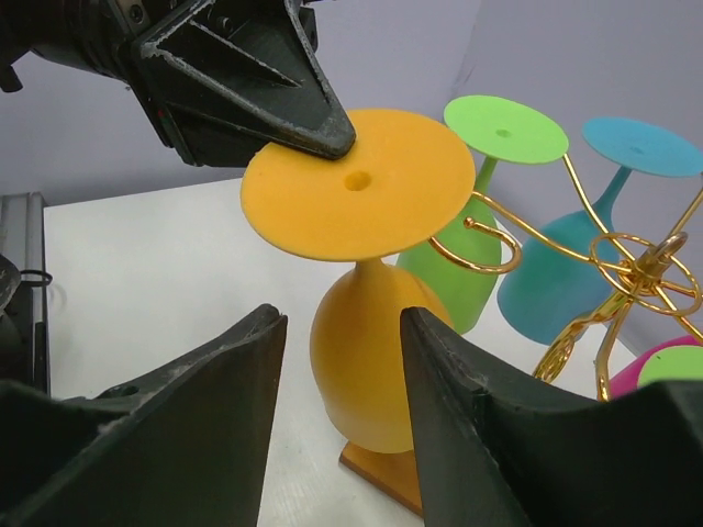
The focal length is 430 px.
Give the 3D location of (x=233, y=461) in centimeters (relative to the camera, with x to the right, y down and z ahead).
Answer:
(-2.3, 4.0, 8.4)

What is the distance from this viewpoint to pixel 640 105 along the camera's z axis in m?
0.554

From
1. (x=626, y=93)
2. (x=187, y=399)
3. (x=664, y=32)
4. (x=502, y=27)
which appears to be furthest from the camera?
(x=502, y=27)

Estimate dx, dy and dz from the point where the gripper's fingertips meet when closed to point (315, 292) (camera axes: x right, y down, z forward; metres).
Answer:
(-0.043, 0.026, 0.447)

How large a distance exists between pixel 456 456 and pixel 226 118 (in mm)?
136

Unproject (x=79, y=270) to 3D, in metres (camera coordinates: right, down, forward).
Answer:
(-0.355, 0.014, 0.564)

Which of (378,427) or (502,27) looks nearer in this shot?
(378,427)

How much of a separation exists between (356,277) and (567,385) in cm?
48.7

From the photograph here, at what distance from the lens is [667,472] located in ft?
0.114

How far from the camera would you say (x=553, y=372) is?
315 mm

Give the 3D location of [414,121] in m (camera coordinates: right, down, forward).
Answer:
(0.024, -0.049, 0.153)

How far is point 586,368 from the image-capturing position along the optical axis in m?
0.575

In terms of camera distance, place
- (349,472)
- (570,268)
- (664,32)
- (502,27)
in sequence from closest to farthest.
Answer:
1. (570,268)
2. (349,472)
3. (664,32)
4. (502,27)

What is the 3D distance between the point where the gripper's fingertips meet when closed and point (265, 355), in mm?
40

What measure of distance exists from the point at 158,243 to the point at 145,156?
0.557ft

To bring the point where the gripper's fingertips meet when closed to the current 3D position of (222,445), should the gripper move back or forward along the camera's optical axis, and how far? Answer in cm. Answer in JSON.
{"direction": "back", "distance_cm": 7.4}

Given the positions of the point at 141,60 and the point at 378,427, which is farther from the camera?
the point at 378,427

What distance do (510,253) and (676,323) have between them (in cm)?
24.4

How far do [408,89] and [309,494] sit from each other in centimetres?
70.0

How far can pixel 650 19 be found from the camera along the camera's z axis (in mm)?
522

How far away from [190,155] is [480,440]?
17.3 cm

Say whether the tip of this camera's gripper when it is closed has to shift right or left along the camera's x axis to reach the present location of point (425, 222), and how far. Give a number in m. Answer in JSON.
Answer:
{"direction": "right", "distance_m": 0.024}

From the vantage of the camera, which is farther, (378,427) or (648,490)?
(378,427)

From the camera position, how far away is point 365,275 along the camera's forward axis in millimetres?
178

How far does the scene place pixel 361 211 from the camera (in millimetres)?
130

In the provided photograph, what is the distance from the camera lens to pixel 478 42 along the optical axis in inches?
30.54

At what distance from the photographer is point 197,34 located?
0.162 m
